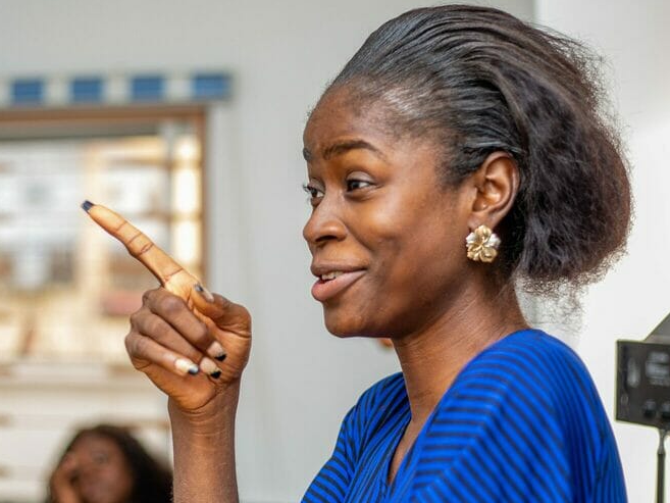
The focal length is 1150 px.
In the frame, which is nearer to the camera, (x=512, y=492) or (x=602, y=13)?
(x=512, y=492)

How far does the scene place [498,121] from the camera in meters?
0.88

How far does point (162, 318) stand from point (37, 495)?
348 cm

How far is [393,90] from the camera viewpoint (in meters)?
0.88

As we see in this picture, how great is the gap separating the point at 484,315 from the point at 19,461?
140 inches

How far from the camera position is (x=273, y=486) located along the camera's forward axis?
4018 mm

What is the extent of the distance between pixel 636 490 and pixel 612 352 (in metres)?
0.25

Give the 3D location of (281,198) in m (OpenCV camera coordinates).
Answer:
(-0.19, -0.19, 4.03)

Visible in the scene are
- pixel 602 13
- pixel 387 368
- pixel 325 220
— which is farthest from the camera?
pixel 387 368

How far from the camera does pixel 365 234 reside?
2.89 ft

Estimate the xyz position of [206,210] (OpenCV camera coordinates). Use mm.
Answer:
(-455, -144, 4056)

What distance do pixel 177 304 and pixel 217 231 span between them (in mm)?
3174

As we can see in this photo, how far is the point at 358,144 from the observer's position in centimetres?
89

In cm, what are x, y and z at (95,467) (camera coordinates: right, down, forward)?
(-70, 63, 330)

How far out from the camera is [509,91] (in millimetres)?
865

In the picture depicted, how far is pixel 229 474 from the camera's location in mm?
961

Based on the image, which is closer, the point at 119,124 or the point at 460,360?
the point at 460,360

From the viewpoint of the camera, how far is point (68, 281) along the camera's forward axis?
4.21 m

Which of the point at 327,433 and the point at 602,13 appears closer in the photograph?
the point at 602,13

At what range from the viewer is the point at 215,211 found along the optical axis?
406 cm

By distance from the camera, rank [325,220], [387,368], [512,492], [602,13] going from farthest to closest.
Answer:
[387,368]
[602,13]
[325,220]
[512,492]

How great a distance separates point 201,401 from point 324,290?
0.14 metres

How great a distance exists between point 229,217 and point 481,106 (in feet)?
10.5
